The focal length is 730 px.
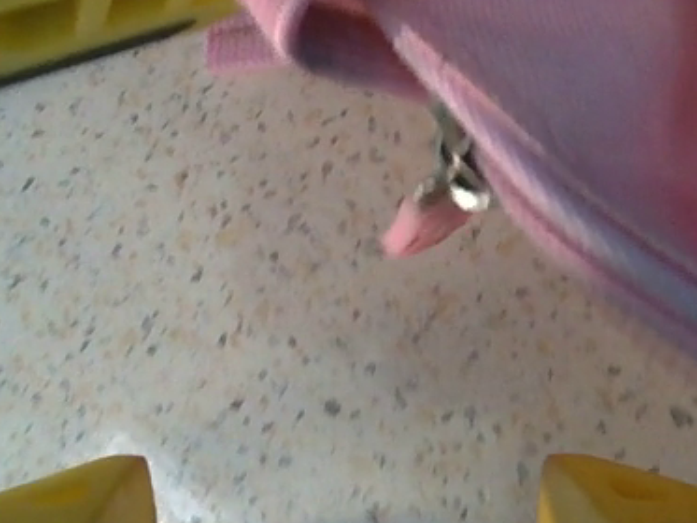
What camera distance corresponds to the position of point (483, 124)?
68 millimetres

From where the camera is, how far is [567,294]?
154 millimetres

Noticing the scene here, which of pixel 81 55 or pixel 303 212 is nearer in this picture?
pixel 81 55

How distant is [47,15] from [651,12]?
60 millimetres

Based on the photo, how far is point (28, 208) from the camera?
19.5 cm

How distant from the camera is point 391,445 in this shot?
0.522 ft

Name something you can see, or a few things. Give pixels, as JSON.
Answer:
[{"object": "pink zip puller", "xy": [425, 217]}]

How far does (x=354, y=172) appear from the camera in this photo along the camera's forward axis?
170mm

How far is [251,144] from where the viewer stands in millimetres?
179

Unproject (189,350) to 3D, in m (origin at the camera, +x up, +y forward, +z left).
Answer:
(-0.021, 0.175, 0.038)

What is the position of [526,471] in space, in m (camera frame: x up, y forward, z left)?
(-0.042, 0.151, -0.036)

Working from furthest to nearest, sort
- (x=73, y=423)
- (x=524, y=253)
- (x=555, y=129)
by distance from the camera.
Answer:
1. (x=73, y=423)
2. (x=524, y=253)
3. (x=555, y=129)

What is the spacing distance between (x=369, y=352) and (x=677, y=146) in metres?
0.10

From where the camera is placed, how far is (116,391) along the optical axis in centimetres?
17.9

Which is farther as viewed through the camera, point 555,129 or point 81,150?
point 81,150

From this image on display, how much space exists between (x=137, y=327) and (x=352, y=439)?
6.0 cm

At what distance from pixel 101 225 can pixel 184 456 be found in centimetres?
6.2

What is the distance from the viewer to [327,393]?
165 mm
